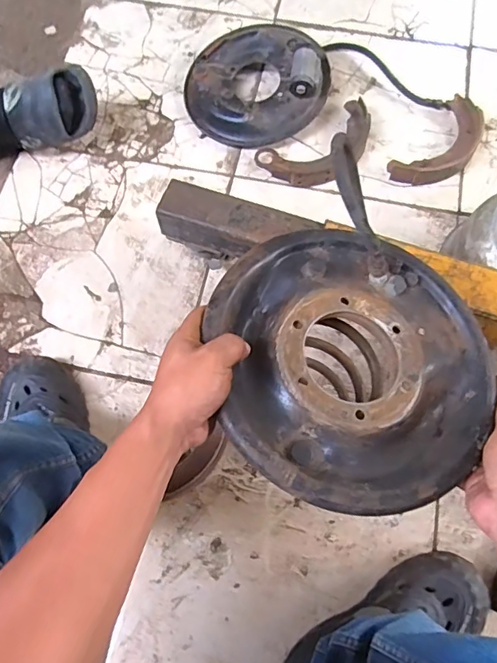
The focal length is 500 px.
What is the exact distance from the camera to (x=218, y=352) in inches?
15.58

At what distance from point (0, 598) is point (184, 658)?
438mm

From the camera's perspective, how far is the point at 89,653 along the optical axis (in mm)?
288

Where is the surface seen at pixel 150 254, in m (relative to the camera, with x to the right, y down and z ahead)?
(-0.166, -0.131, 0.842)

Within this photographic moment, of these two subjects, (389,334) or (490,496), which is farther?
(389,334)

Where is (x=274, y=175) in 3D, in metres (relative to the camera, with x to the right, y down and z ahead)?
(0.047, -0.276, 0.878)

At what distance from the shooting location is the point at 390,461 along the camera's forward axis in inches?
16.78

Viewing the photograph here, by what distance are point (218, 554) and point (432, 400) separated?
1.251 feet

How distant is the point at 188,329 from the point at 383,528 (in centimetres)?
44.3

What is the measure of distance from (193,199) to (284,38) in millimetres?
456

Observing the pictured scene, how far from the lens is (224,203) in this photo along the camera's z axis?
688 mm

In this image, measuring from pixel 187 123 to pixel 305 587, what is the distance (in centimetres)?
80.7

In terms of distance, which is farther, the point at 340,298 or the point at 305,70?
the point at 305,70

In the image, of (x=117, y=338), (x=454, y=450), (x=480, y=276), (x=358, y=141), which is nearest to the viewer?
(x=454, y=450)

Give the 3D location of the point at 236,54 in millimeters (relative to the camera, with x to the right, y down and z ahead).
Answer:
(-24, -528, 946)

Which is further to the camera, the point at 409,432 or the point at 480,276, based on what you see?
the point at 480,276

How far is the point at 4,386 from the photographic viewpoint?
715 millimetres

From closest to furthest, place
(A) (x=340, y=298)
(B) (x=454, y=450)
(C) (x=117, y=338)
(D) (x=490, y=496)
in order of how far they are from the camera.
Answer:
(D) (x=490, y=496)
(B) (x=454, y=450)
(A) (x=340, y=298)
(C) (x=117, y=338)

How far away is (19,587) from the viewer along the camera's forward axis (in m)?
0.287

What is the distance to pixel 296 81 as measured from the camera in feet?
2.880

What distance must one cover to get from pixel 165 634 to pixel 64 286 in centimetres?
53.8

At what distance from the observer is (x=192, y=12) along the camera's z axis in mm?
1038

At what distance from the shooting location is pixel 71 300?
81.0 centimetres
